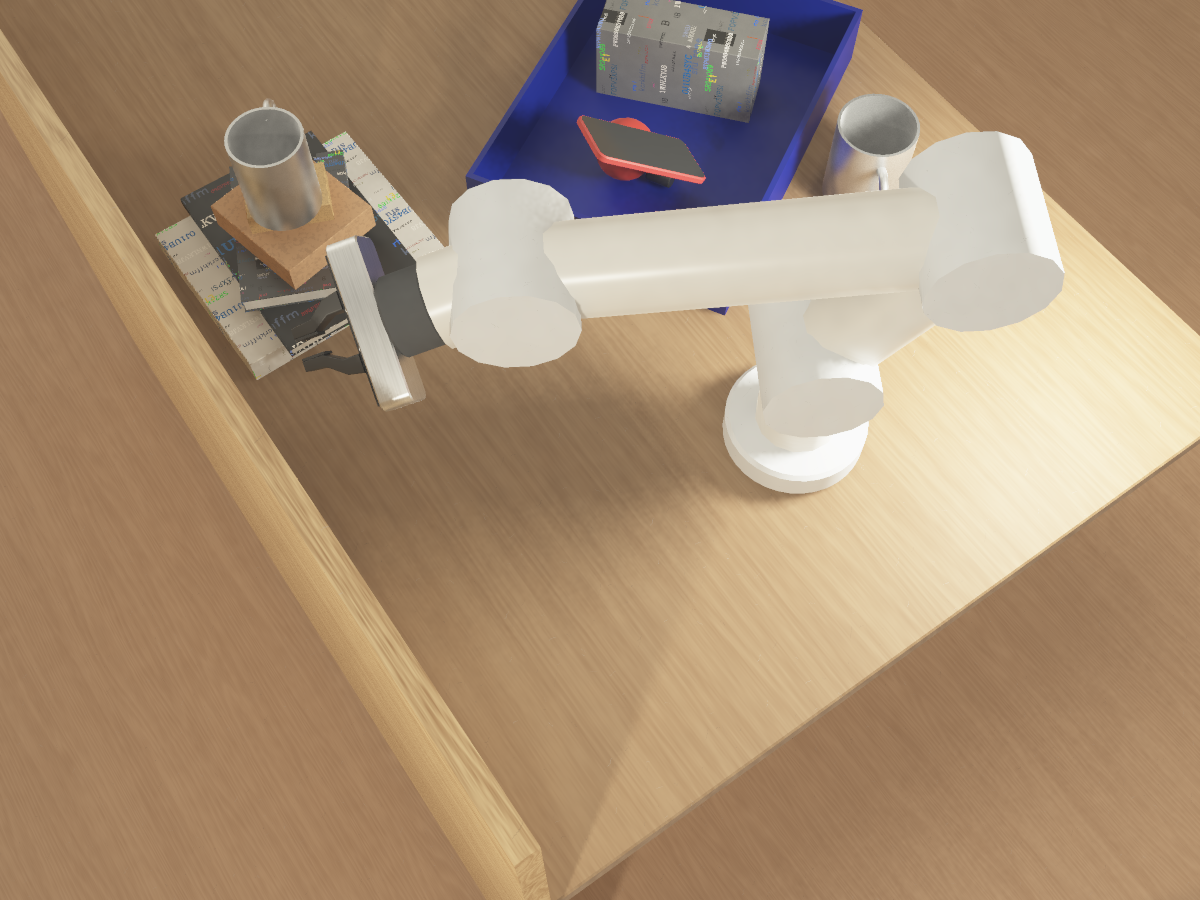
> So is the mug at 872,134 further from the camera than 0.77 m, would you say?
yes
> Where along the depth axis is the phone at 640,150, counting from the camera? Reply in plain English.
The depth is 1.37 m.
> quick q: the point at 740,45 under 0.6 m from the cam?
no
